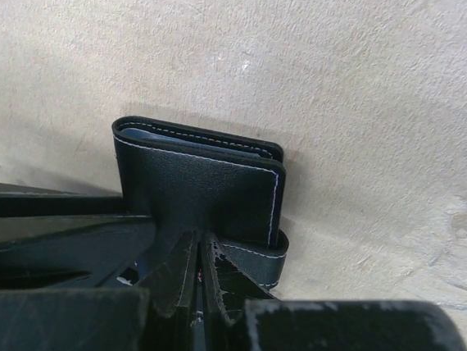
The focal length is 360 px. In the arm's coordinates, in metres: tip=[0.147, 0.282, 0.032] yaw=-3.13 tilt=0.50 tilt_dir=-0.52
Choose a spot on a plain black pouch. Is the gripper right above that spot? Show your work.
Plain black pouch: pixel (201, 175)
Spot straight below the gripper: (224, 207)
Error right in the image: about -0.005 m
Error up in the image: about 0.025 m
Image right, in the arm's axes = (cos(yaw), sin(yaw)) = (cos(-3.13), sin(-3.13)) = (-1.000, -0.012)
Image up, in the arm's axes = (-sin(yaw), cos(yaw)) = (0.012, -1.000)
Move = error right * image right + error up * image up = -0.005 * (-1.000, -0.012) + 0.025 * (0.012, -1.000) = (0.005, -0.025) m
Target = tip + move = (0.147, 0.282) + (0.005, -0.025) = (0.152, 0.257) m
Distance to move = sqrt(0.005^2 + (-0.025)^2) = 0.025 m
Lined up (within 0.02 m)? 0.025 >= 0.02, so no
